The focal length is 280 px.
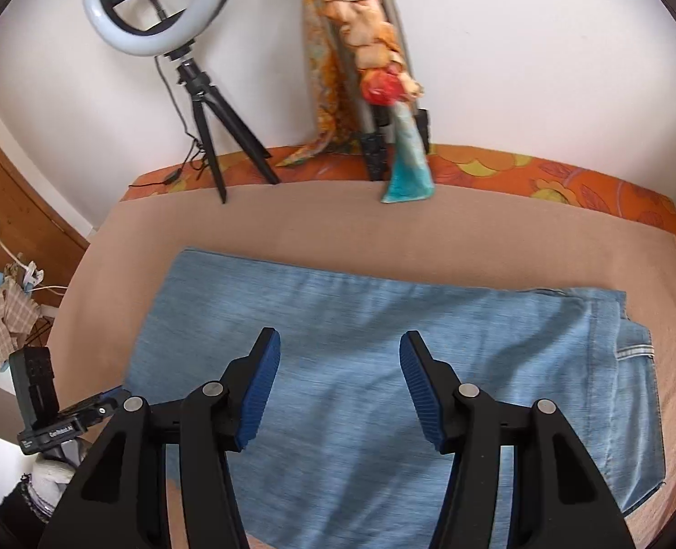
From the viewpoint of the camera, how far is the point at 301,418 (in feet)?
0.619

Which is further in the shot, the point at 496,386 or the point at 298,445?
the point at 298,445

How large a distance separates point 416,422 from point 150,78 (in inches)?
23.47

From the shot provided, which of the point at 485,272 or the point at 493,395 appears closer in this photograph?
the point at 493,395

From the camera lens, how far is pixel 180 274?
27.6cm

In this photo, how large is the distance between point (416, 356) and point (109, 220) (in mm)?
766

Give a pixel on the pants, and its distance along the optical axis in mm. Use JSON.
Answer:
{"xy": [381, 341], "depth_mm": 194}

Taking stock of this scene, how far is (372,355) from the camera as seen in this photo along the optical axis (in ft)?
0.631

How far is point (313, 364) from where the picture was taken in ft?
0.673

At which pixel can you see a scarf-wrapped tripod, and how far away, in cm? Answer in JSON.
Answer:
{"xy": [372, 69], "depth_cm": 18.0}

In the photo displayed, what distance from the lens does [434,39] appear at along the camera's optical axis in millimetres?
202

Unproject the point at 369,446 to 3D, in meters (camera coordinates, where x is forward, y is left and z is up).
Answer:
(0.165, -0.021, -0.119)

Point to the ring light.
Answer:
(153, 19)

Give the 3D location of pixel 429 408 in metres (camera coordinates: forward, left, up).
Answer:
(0.078, -0.029, -0.043)

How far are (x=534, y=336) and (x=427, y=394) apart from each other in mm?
139

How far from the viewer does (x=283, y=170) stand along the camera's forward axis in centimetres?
37.2

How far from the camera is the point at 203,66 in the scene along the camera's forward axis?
289mm

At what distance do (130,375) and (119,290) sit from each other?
0.194 metres

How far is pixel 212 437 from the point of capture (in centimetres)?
5.6

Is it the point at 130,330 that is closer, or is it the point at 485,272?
the point at 485,272
